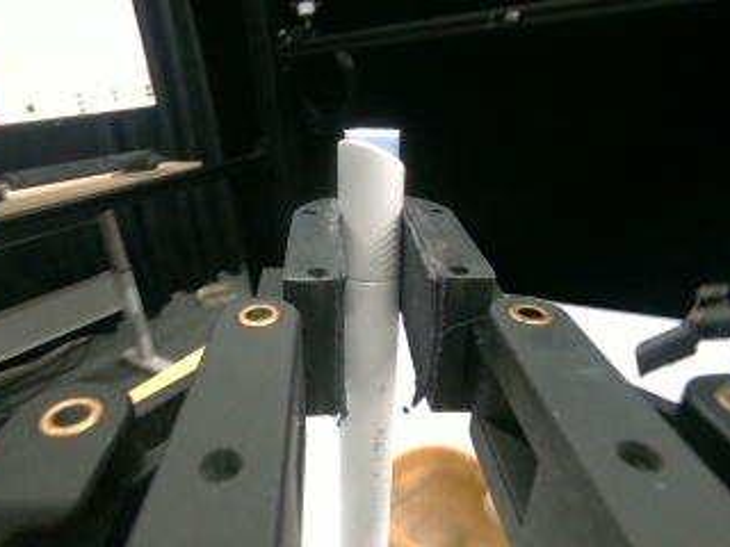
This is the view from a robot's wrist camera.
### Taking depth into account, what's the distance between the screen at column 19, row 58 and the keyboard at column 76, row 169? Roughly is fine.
Close to 316 millimetres.

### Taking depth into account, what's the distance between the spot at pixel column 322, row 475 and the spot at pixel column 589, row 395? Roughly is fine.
Close to 323 millimetres.

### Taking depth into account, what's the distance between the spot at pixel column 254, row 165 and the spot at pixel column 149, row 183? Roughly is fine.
Close to 307 millimetres.

